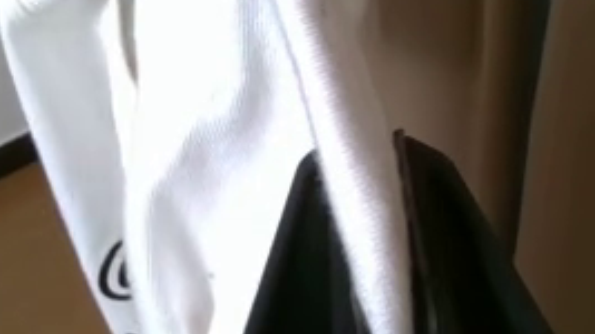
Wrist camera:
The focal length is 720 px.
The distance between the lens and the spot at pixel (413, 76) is 0.920 metres.
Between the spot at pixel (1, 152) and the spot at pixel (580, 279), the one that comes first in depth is the spot at pixel (580, 279).
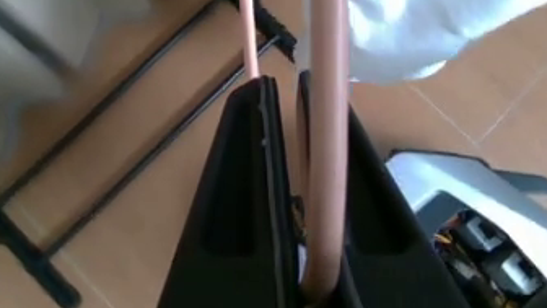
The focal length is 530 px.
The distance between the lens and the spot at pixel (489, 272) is 1.038 metres.
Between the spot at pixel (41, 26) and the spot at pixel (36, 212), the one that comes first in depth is the spot at pixel (41, 26).
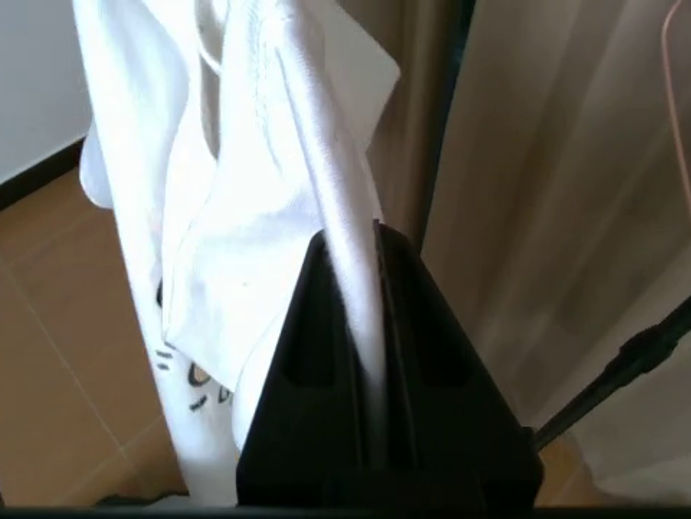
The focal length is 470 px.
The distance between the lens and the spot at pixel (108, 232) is 1.436 metres.
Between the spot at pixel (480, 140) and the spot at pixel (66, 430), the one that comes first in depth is the spot at pixel (480, 140).
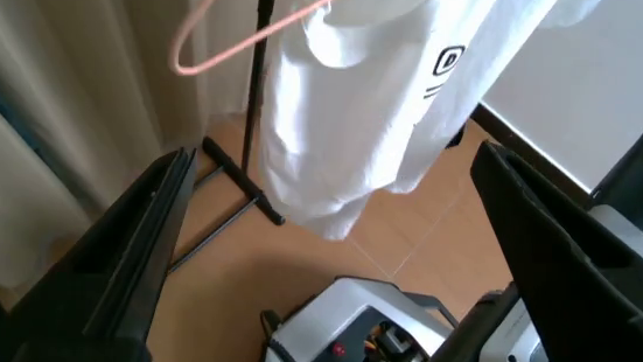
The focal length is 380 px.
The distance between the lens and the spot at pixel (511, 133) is 1.649 metres.
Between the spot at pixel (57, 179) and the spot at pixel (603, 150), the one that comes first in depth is the spot at pixel (57, 179).
